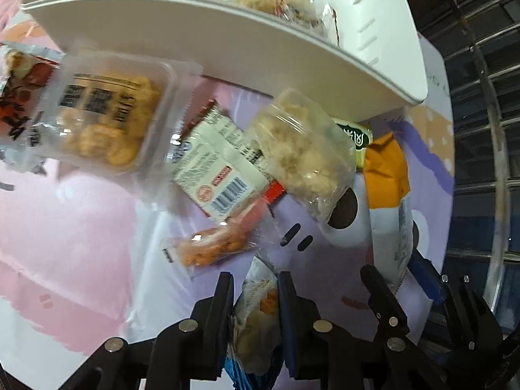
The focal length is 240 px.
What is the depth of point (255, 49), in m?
0.124
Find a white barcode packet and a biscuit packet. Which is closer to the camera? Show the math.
White barcode packet: at (217, 170), depth ≈ 16.1 cm
Biscuit packet: at (253, 364), depth ≈ 9.0 cm
Comparison: 9.0 < 16.1
Answer: biscuit packet
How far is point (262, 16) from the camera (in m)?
0.095
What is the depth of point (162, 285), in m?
0.167
